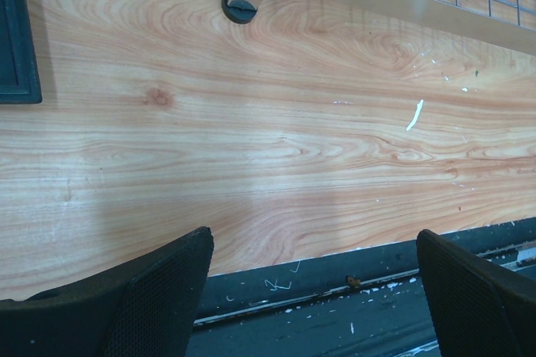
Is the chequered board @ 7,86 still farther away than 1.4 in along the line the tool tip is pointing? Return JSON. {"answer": true}
